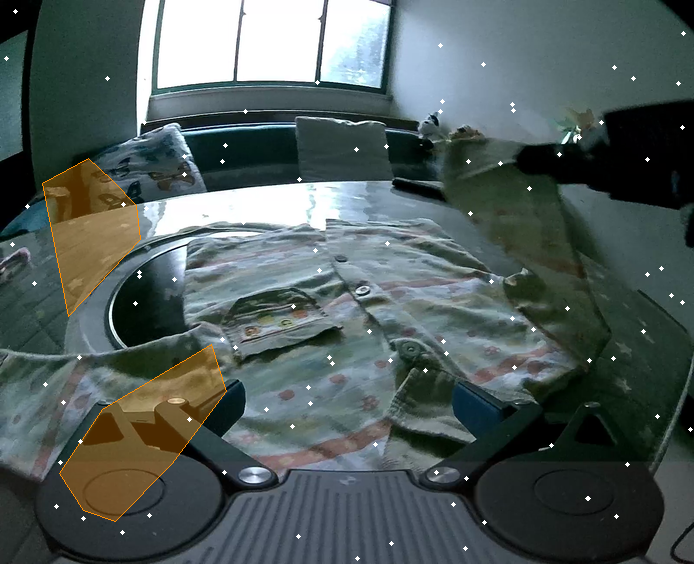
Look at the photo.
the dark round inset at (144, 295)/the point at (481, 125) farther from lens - the point at (481, 125)
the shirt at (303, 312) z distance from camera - 26.5 cm
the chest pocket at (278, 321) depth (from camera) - 25.2 cm
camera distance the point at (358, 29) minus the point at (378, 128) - 29.1 cm
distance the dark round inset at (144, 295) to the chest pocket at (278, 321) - 14.8 cm
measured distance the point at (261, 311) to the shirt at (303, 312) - 3.5 cm
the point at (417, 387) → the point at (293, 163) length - 186.7 cm
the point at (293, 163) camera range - 178.5 cm
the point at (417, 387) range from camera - 19.2 cm
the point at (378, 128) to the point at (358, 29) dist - 139.2 cm
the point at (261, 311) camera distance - 25.9 cm
